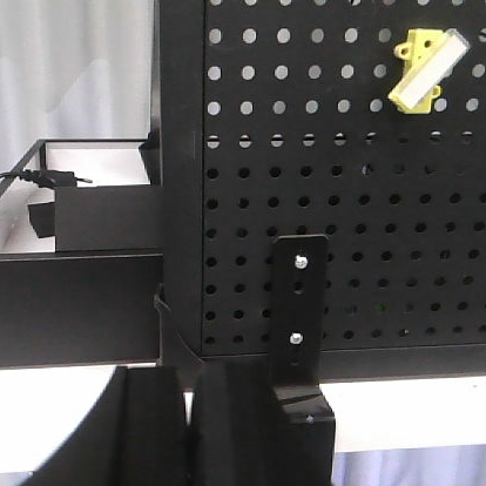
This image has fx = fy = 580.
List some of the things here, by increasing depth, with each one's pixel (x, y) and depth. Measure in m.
1. yellow holder: [419, 44], 0.267 m
2. black metal bracket: [298, 262], 0.306 m

